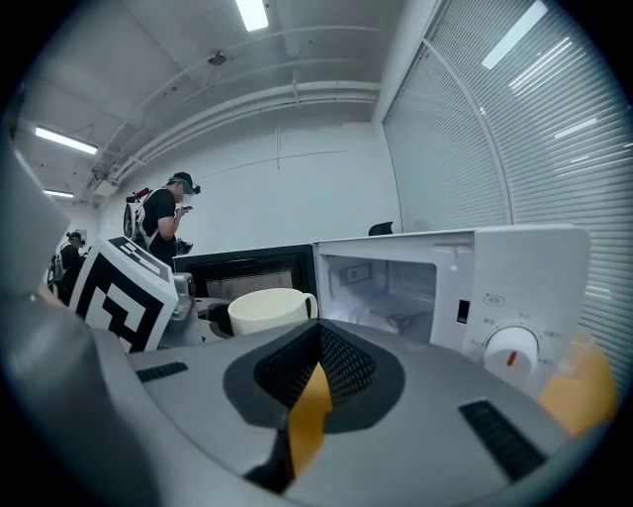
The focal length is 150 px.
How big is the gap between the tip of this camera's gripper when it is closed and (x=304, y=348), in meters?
0.024

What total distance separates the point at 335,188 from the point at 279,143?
1.088 metres

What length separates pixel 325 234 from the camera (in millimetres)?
1873

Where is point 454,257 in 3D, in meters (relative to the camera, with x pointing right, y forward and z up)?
(0.132, 0.115, -0.007)

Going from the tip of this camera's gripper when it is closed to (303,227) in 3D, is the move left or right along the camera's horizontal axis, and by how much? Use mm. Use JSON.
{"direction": "left", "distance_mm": 181}

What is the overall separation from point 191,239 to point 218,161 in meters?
1.271

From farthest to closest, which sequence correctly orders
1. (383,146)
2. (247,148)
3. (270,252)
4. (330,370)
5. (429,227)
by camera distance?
1. (247,148)
2. (383,146)
3. (429,227)
4. (270,252)
5. (330,370)

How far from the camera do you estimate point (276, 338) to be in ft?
0.248

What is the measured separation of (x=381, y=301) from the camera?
0.461 m

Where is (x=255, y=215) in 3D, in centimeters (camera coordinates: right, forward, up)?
(-83.3, 189.0, 47.0)

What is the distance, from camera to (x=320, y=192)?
1863 mm

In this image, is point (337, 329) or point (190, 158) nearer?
point (337, 329)

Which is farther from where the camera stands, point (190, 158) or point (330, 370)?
point (190, 158)

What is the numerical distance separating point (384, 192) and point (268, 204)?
5.039ft

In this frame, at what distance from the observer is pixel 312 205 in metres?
1.871

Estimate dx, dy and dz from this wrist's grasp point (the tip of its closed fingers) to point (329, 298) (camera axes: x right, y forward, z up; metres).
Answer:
(0.041, 0.305, -0.083)

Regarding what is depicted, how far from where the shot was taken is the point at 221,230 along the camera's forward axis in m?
1.901

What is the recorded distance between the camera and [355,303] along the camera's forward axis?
45.8 cm

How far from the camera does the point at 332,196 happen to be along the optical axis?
6.089 feet

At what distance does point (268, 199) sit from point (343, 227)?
1.058 metres

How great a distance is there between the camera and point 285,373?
0.067m

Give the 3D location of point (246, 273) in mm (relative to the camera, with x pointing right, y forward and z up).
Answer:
(-178, 351, -58)

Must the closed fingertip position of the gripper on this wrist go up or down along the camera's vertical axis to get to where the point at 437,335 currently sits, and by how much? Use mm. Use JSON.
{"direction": "down", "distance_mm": 45}

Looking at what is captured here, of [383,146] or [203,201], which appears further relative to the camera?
[203,201]

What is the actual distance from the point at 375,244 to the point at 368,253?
0.022m

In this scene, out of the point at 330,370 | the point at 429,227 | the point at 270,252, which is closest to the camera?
the point at 330,370

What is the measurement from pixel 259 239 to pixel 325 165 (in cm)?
132.2
